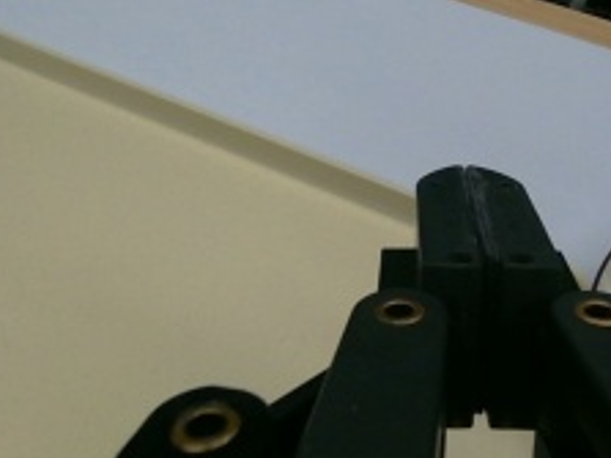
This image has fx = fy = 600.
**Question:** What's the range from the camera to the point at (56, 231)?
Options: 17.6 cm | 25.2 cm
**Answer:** 25.2 cm

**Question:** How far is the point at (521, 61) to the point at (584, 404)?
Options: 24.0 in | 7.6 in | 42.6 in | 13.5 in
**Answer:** 13.5 in

